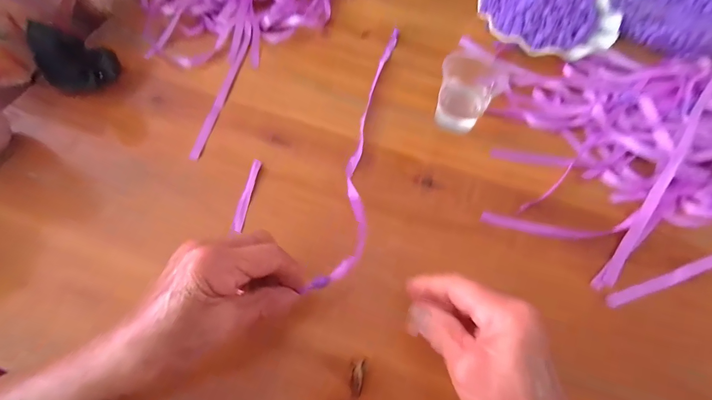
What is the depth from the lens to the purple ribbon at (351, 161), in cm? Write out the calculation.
Edges: (398, 29), (313, 289)
Actual span parallel to the image plane ~ 28.9 cm
Apparent span = sqrt((398 - 313)**2 + (289 - 29)**2) = 274 px
Focal length ~ 330 px
Depth = focal length * actual span / apparent span = 330 * 28.9 / 274 = 34.8 cm
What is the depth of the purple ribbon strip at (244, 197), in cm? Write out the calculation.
Edges: (256, 159), (234, 233)
Actual span parallel to the image plane ~ 7.5 cm
Apparent span = sqrt((256 - 234)**2 + (233 - 159)**2) = 77 px
Depth = focal length * actual span / apparent span = 330 * 7.5 / 77 = 32.1 cm
